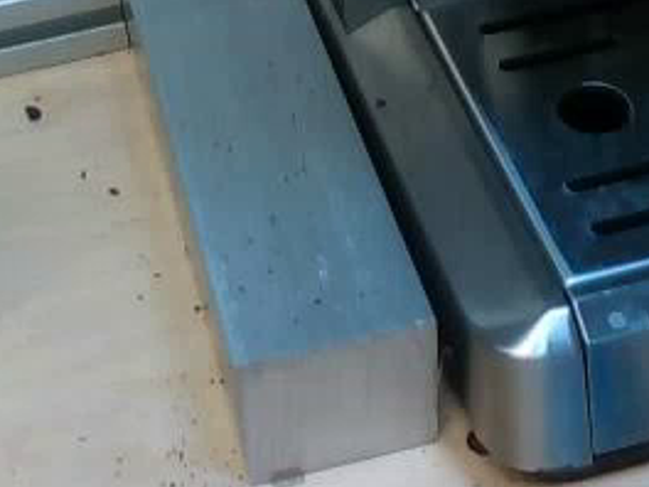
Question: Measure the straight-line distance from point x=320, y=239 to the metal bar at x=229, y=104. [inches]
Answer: Approximately 2.3 inches.

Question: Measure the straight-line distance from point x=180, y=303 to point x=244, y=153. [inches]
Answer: Approximately 2.2 inches.

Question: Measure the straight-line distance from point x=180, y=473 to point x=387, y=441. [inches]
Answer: Approximately 2.2 inches.

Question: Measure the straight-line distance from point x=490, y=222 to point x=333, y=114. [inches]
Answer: Approximately 2.3 inches.

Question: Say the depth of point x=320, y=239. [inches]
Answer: 14.7 inches, roughly.

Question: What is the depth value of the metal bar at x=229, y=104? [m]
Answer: I'd estimate 0.408 meters.

